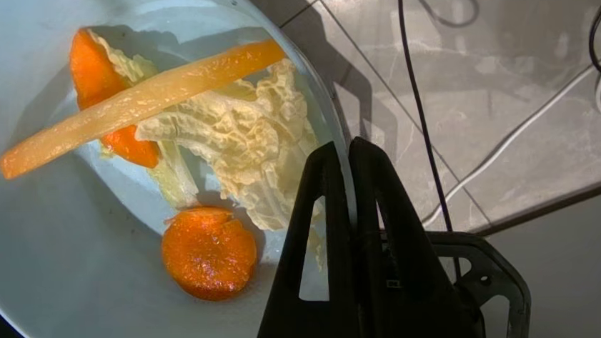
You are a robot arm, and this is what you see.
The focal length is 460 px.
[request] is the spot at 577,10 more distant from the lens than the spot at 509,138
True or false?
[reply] false
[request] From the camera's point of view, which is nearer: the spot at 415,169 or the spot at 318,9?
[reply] the spot at 318,9
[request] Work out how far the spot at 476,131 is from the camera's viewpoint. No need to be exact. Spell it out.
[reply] seven hundred forty-six millimetres
